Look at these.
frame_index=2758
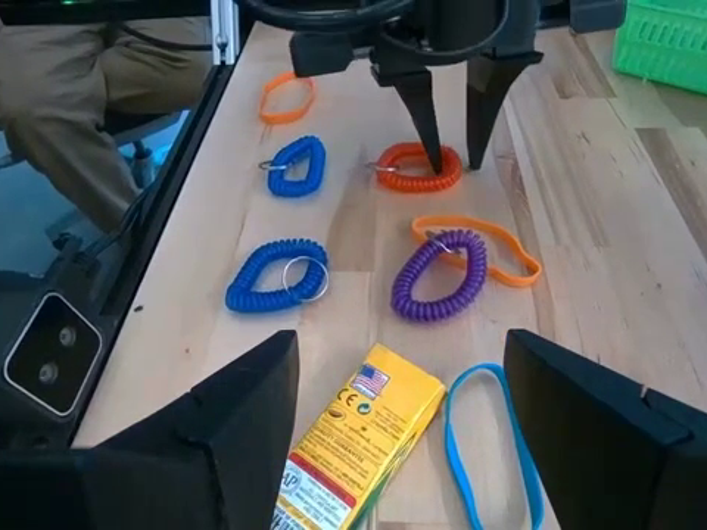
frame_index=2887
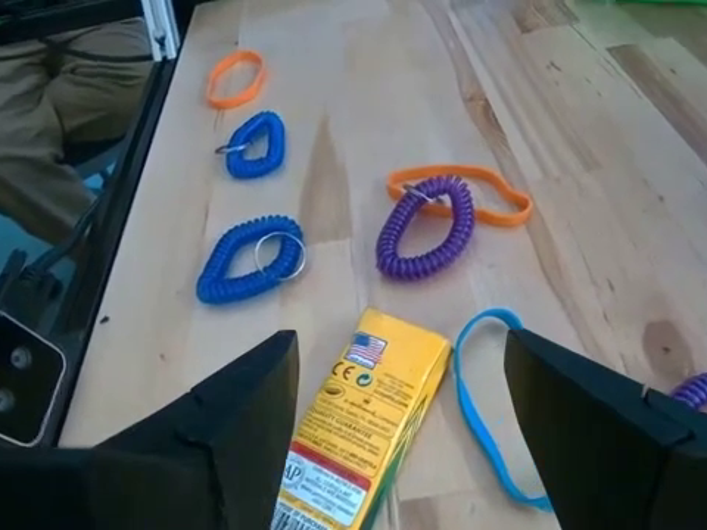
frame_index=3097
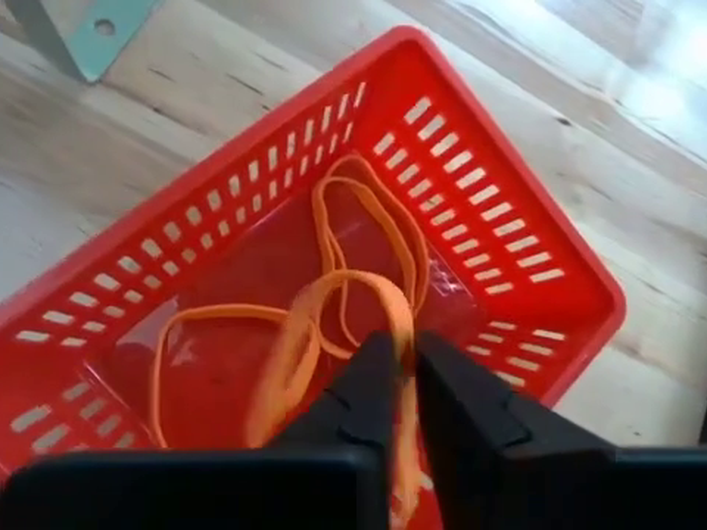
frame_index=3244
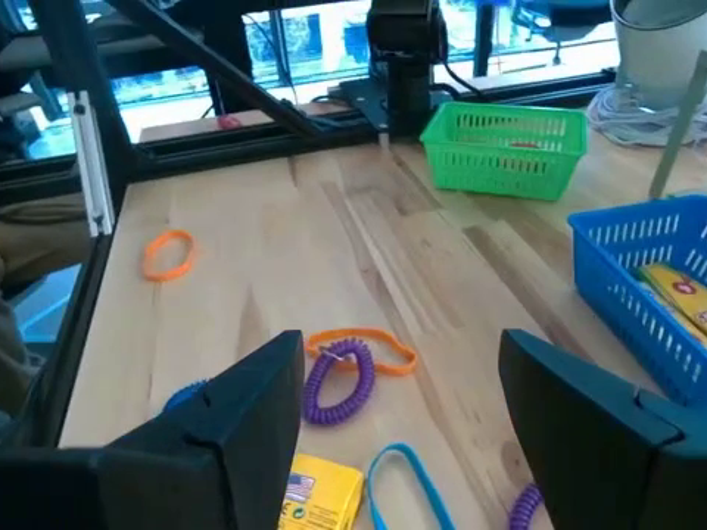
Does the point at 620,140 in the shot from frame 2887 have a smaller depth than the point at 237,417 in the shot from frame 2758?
No.
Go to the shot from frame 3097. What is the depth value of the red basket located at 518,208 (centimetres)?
15.3 centimeters.
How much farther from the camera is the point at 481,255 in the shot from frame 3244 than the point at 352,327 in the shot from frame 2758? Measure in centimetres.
15.8 centimeters.
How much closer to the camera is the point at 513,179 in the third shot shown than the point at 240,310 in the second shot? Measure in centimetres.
8.1 centimeters.
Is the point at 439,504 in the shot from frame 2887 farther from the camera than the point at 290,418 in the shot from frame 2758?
Yes.
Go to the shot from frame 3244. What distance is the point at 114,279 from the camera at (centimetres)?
41.2 centimeters.
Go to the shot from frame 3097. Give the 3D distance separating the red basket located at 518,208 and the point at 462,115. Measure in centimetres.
3.5 centimeters.
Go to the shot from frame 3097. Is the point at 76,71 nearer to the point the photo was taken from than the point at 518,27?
Yes.
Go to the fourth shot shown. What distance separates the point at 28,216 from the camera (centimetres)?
92.1 centimeters.
